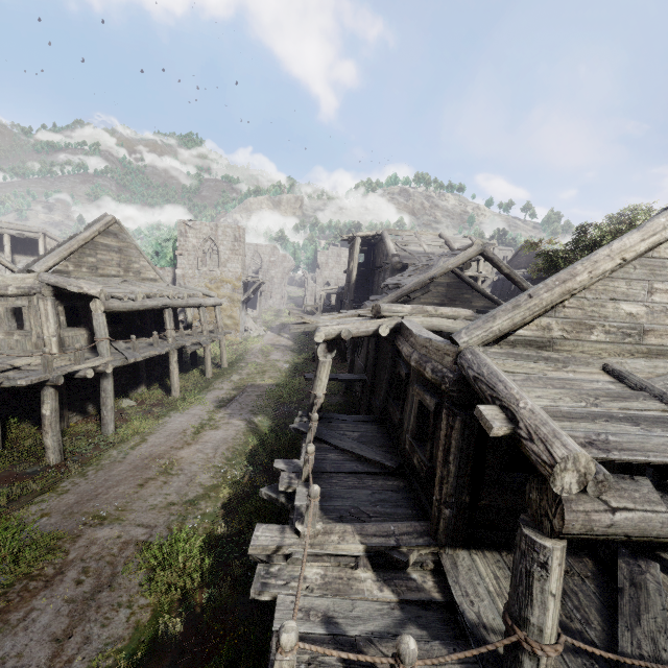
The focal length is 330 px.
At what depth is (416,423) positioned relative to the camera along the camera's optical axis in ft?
22.5

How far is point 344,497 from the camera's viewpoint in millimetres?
6391

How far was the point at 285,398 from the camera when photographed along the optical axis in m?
18.0

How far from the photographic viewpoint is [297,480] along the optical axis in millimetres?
6855

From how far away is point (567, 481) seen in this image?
3.09 metres

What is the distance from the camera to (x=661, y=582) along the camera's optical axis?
185 inches

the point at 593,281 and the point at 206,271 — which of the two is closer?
the point at 593,281

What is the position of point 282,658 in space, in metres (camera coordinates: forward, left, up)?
(3.10, 0.48, -3.01)

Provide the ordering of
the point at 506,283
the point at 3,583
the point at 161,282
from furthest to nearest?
the point at 506,283 → the point at 161,282 → the point at 3,583

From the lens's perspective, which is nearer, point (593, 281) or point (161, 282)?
point (593, 281)

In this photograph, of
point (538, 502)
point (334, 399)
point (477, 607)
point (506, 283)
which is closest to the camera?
point (538, 502)

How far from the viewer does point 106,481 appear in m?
9.40

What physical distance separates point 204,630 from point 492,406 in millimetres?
6099

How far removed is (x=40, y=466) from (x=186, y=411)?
532 centimetres

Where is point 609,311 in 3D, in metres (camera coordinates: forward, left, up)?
(5.48, -4.52, 0.37)

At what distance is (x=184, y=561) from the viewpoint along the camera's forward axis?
698 cm

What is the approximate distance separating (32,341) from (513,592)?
16.4m

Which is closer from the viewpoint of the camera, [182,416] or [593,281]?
[593,281]

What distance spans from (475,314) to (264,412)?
34.6ft

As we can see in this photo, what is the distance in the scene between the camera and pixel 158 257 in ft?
123

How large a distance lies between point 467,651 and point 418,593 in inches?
60.2

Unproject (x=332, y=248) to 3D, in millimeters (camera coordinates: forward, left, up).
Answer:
(57062, 267, 14533)

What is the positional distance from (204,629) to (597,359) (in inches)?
312
